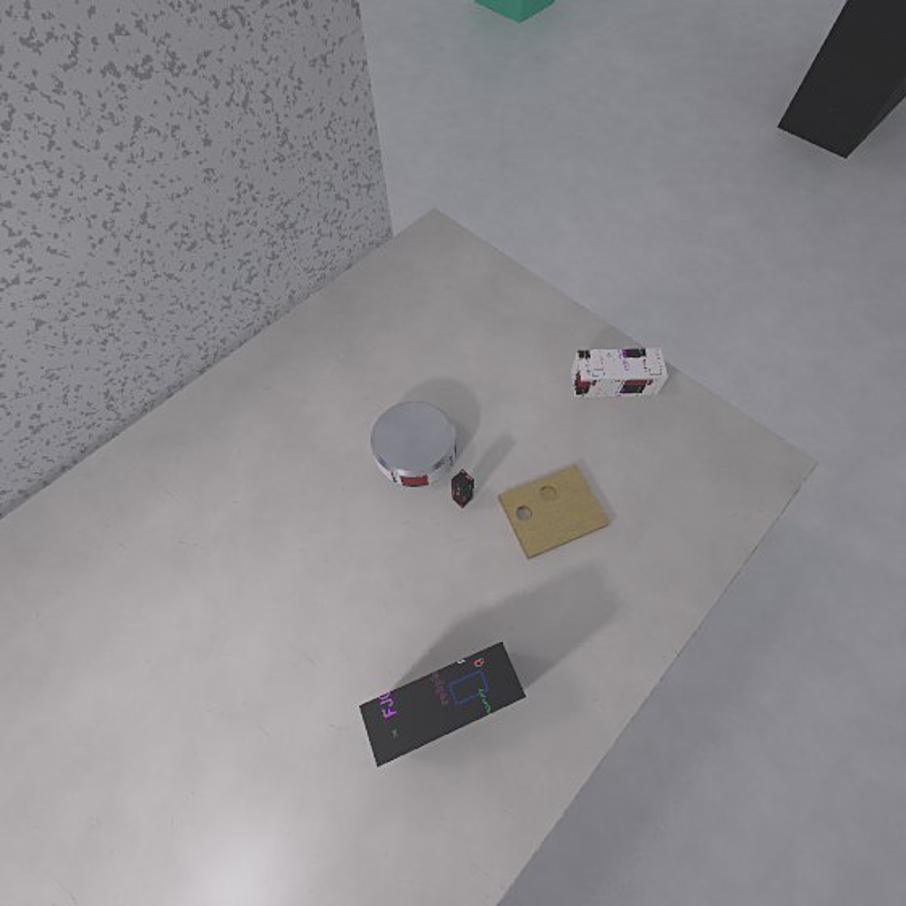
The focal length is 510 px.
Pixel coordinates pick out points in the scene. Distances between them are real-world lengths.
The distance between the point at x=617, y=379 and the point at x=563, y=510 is 15.1 cm.
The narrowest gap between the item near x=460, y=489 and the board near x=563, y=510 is 2.5 cm.
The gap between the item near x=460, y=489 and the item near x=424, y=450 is 2.3 cm.
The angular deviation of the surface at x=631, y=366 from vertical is 90°.
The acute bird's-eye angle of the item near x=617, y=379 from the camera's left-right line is 1°.
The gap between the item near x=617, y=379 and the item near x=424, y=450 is 14.2 cm.
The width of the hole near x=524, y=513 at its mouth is 1.6 cm.
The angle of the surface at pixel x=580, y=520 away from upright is 90°.
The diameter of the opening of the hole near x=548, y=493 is 1.7 cm.
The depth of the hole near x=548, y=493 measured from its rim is 0.6 cm.
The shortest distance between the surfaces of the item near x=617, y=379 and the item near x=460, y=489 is 16.4 cm.
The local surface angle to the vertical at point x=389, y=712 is 90°.
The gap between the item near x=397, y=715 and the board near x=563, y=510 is 8.7 cm.
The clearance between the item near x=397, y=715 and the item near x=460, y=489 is 13.5 cm.
